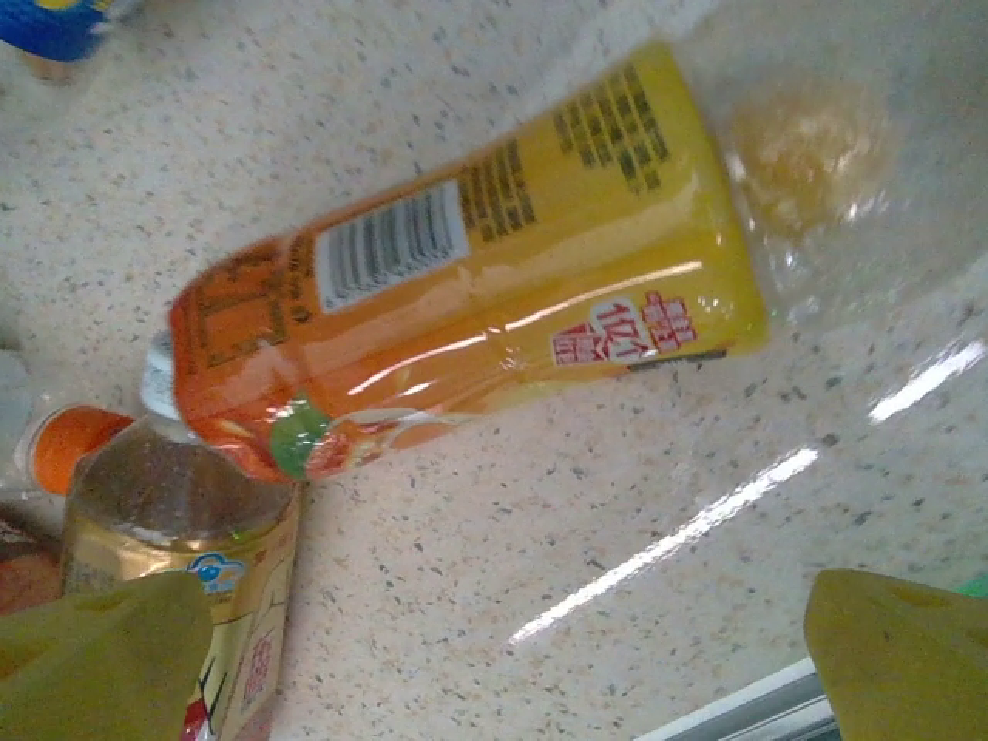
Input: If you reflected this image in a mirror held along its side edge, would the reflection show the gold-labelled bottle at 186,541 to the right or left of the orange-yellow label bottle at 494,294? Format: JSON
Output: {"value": "right"}
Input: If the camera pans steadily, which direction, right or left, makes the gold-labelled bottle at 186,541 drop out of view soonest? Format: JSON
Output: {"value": "right"}
